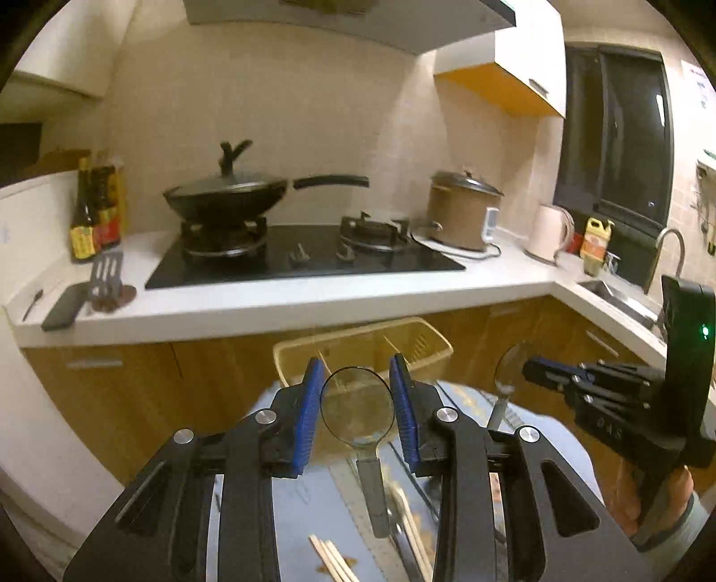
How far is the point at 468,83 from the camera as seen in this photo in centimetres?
83.2

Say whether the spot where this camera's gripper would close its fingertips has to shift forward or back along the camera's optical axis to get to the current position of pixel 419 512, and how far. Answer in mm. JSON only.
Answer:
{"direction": "forward", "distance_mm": 111}

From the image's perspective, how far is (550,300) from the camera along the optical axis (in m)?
0.779

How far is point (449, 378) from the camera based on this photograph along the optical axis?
2.480ft

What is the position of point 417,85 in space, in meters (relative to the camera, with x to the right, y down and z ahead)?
(0.239, -0.850, 0.850)

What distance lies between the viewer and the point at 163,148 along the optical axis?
2.053ft

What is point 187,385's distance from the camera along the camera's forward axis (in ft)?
1.384

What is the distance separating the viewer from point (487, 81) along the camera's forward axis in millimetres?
755

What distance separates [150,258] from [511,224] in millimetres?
1488

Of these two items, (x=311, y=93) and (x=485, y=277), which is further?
(x=311, y=93)

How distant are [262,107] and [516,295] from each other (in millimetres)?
969

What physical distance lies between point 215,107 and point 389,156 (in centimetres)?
66.2

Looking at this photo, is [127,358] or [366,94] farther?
[366,94]

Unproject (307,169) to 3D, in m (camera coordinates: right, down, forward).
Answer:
(-0.174, -0.438, 0.871)

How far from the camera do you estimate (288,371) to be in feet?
0.931

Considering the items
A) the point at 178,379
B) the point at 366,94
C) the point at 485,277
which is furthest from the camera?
the point at 366,94

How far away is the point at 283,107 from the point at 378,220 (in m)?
0.570

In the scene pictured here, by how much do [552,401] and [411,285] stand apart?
2.505 feet

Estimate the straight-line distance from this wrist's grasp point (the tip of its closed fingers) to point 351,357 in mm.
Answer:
197

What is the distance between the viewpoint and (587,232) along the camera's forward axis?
102.4 cm

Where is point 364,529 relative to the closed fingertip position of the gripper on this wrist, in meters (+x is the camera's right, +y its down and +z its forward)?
(0.008, 0.219, 0.091)

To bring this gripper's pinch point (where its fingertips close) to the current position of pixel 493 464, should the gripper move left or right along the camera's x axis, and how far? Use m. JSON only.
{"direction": "right", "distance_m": 0.039}

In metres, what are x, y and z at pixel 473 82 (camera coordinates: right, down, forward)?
(0.477, -0.886, 0.806)

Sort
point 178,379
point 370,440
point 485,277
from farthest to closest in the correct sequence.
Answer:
point 485,277 → point 178,379 → point 370,440

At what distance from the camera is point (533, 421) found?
361mm

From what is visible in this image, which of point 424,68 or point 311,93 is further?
point 424,68

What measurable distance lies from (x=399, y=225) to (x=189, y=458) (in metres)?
0.829
